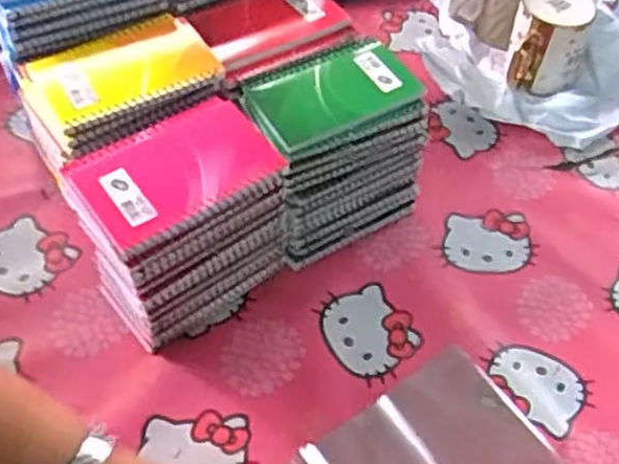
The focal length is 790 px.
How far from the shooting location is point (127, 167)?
0.568 metres

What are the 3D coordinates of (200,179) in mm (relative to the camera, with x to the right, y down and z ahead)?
(-76, -37, 560)

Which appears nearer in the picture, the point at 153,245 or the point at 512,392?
the point at 153,245

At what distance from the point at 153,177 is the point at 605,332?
0.396m

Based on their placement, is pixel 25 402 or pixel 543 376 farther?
pixel 543 376

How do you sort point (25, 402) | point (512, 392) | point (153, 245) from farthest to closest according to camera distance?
point (512, 392), point (153, 245), point (25, 402)

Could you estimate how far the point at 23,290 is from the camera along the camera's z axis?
2.266 ft

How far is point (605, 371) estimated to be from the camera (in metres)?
0.638

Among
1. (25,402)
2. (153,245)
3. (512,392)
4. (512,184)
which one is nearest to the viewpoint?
(25,402)

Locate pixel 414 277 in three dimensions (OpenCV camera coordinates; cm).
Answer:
(9.3, 4.0, 69.3)

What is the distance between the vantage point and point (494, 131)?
2.602 ft

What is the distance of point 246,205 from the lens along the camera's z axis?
1.924ft

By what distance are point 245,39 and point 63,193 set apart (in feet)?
0.732

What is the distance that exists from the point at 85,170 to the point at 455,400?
32.9 cm

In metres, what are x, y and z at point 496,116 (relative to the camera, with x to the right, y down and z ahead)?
(0.195, -0.119, 0.797)

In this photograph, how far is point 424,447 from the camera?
1.981 ft

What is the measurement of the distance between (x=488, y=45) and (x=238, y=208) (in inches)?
16.93

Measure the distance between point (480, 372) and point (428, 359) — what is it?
43mm

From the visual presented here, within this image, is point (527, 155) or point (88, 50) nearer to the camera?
point (88, 50)

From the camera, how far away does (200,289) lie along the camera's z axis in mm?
633

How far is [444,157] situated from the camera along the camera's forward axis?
772 millimetres

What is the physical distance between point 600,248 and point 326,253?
10.00 inches

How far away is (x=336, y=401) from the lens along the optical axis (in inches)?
24.82
